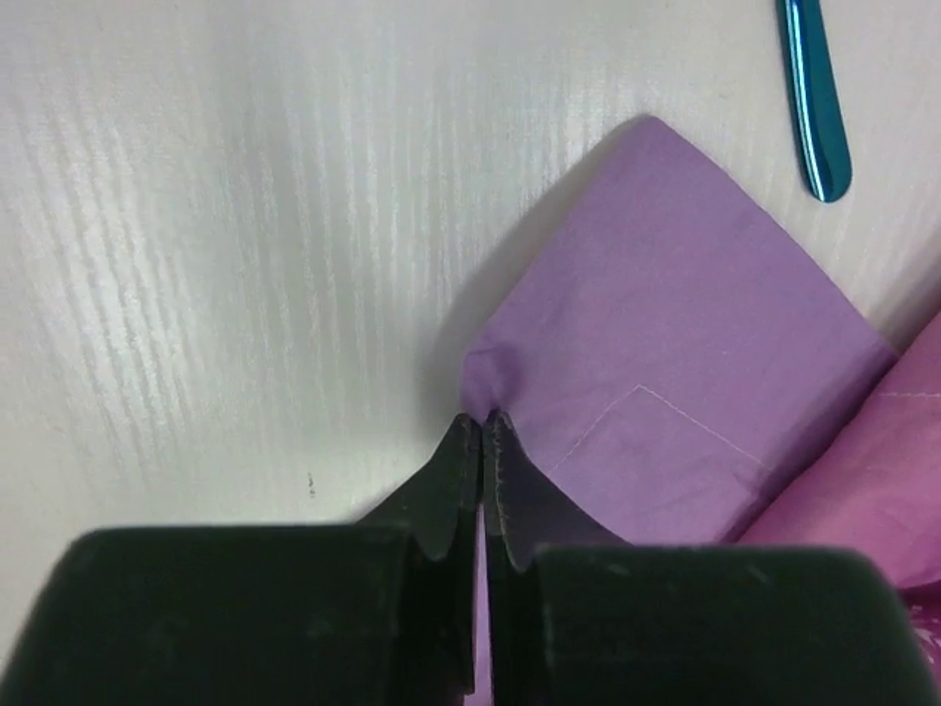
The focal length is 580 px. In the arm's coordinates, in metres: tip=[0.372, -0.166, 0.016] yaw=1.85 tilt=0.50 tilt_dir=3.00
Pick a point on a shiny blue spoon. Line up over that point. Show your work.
Shiny blue spoon: at (812, 87)
Where the gripper would land: (481, 427)
Gap right in the image ~ 0.072 m
Gap up in the image ~ 0.080 m
Image right, in the arm's axes = (cos(yaw), sin(yaw)) = (cos(1.85), sin(1.85)) = (-0.276, 0.961)
Image up, in the arm's axes = (-sin(yaw), cos(yaw)) = (-0.961, -0.276)
Move = gap right * image right + gap up * image up = 0.072 * (-0.276, 0.961) + 0.080 * (-0.961, -0.276) = (-0.097, 0.047) m
Target = tip + move = (0.372, -0.166) + (-0.097, 0.047) = (0.275, -0.119) m
Length of the move = sqrt((-0.097)**2 + 0.047**2) = 0.108 m
Already lined up (within 0.02 m)? 0.108 >= 0.02, so no
